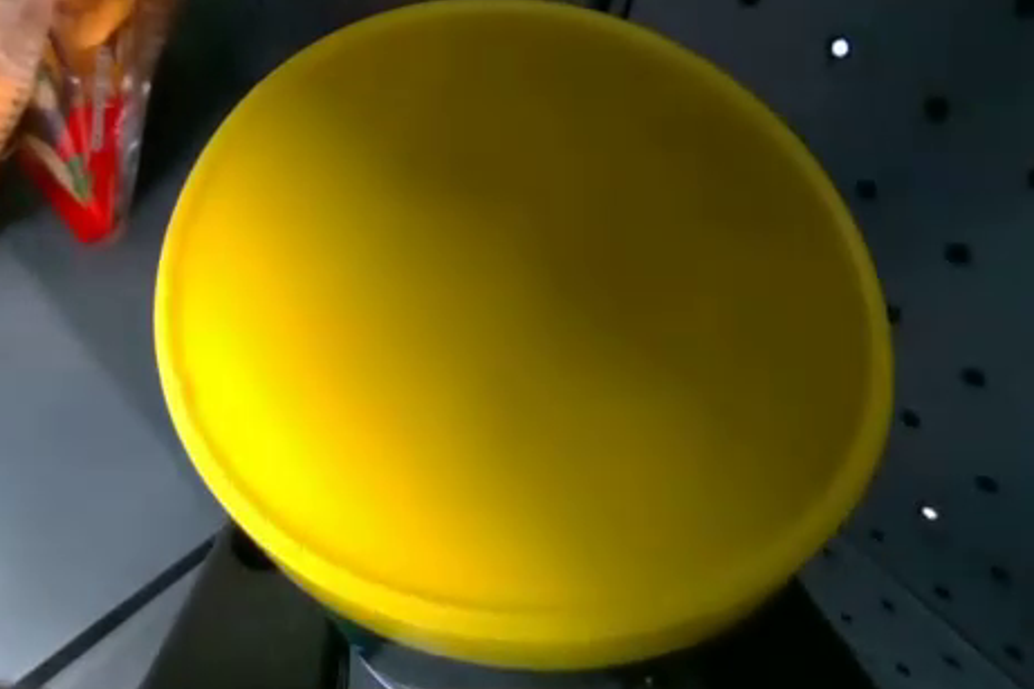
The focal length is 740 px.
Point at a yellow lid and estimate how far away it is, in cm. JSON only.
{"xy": [523, 328], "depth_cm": 6.8}
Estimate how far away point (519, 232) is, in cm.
7.1
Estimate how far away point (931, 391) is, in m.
0.210
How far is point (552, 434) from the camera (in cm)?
6.4
